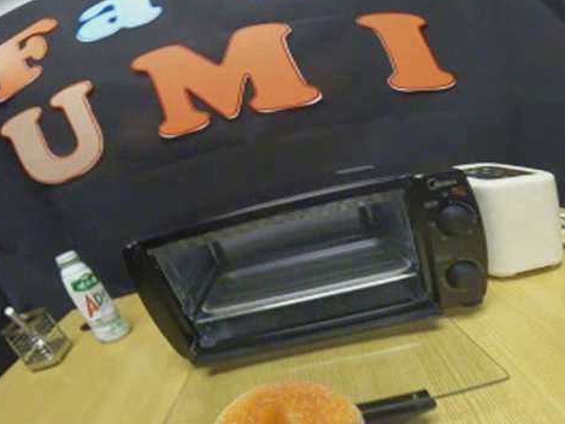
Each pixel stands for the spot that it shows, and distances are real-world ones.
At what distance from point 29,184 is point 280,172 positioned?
2.262ft

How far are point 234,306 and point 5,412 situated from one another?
434 millimetres

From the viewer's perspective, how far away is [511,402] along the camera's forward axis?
9.20 inches

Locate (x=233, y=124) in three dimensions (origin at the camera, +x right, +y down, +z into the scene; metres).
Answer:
(-0.110, -0.234, 0.881)

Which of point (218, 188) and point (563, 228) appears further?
point (218, 188)

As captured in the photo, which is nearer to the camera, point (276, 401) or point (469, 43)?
point (276, 401)

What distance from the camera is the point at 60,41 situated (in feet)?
2.74

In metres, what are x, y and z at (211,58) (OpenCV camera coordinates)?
(-0.159, -0.420, 0.844)

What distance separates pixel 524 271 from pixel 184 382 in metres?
0.45

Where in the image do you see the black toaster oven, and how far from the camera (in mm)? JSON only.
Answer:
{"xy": [305, 264], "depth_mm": 509}

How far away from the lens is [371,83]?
0.84 meters

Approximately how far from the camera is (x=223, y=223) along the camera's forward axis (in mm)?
380

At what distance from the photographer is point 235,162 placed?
90.2 cm

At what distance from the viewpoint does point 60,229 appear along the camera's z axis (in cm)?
96.6

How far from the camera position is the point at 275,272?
0.50m

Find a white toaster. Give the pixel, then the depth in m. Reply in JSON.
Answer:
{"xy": [518, 217], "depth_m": 0.417}

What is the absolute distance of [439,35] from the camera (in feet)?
2.61

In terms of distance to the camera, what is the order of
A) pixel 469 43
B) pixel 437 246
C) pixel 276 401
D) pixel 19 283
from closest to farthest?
pixel 276 401, pixel 437 246, pixel 469 43, pixel 19 283

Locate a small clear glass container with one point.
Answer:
(36, 336)

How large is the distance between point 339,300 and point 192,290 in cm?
17.2

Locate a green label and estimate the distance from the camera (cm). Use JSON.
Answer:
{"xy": [93, 296], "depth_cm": 56.5}
